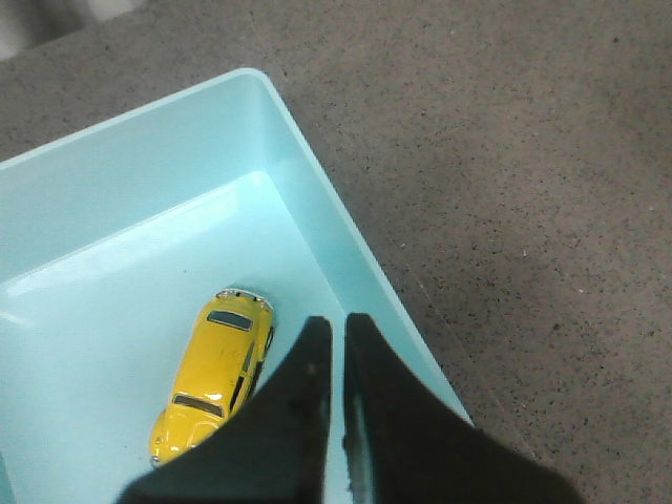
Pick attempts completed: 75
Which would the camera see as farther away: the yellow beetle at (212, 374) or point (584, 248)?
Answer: Point (584, 248)
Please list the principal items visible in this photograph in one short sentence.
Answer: The photograph shows a yellow toy car, a light blue container, a dark gripper and a brown speckled surface.
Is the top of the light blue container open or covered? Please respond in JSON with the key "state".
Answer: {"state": "open"}
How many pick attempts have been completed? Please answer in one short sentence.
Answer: A total of 75 pick attempts have been completed.
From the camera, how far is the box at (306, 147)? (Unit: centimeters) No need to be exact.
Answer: ~28 centimeters
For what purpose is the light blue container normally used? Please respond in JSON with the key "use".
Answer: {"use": "holding or storing items"}
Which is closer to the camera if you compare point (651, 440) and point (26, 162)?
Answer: Point (26, 162)
